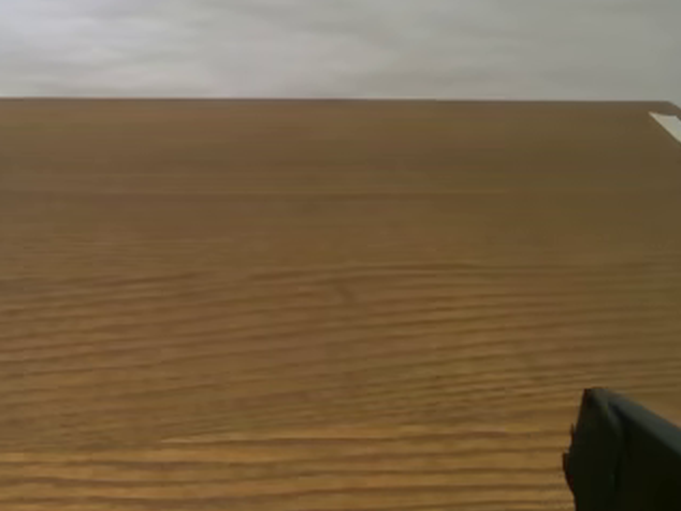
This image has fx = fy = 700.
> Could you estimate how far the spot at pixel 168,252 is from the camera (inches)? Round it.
Approximately 17 inches.
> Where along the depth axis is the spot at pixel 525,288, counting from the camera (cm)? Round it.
It's about 45 centimeters away.
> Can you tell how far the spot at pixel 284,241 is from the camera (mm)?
Approximately 452 millimeters.
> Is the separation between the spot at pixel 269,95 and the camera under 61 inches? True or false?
True
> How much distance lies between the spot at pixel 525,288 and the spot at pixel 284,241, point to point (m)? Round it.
It comes to 0.15 meters.
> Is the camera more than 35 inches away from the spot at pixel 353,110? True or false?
False
